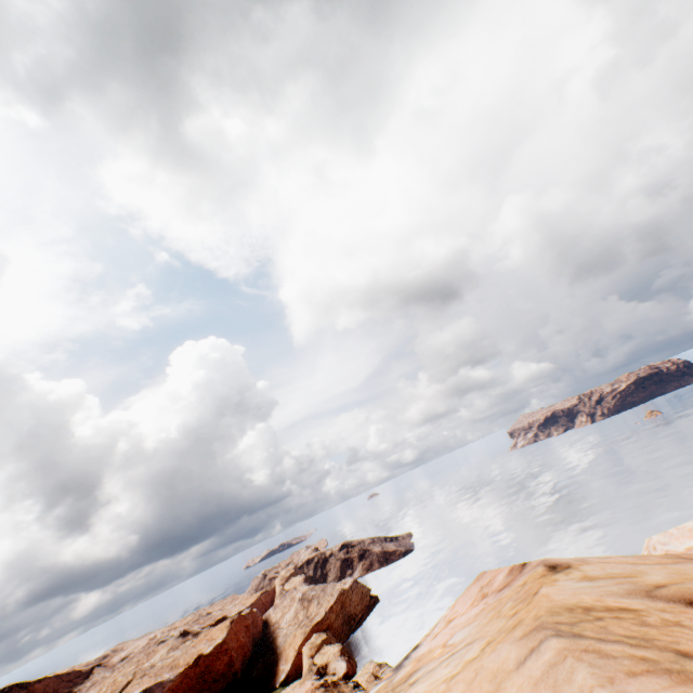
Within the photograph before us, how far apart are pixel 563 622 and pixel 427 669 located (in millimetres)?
2585

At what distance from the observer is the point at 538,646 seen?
2.91 metres

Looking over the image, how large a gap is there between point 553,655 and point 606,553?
71.3 m

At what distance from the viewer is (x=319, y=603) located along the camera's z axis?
7194 centimetres

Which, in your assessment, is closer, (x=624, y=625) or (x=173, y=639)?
(x=624, y=625)

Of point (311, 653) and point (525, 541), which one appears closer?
point (311, 653)

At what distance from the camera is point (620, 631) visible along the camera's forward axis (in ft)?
9.43

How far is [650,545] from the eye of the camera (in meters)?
16.5

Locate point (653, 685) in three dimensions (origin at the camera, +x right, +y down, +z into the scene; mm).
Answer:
(1872, 2070, 2113)

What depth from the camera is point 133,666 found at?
2790 inches

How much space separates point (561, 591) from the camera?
13.3 ft

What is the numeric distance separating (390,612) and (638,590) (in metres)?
82.2

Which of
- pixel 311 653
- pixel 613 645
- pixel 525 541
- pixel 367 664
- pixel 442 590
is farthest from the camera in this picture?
pixel 525 541

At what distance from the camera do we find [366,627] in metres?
67.0

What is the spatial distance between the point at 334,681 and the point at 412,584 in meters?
48.5

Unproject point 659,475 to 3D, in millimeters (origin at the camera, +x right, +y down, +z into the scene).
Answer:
(67286, 27774, 74375)

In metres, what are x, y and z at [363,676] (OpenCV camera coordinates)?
(2.18, 42.91, 45.09)

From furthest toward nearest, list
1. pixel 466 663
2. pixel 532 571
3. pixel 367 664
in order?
pixel 367 664 → pixel 532 571 → pixel 466 663

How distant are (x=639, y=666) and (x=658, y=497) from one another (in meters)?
88.1

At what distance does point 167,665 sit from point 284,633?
20625mm

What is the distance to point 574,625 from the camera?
308 cm

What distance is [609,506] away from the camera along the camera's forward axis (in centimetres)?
7106

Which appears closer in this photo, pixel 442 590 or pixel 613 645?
pixel 613 645
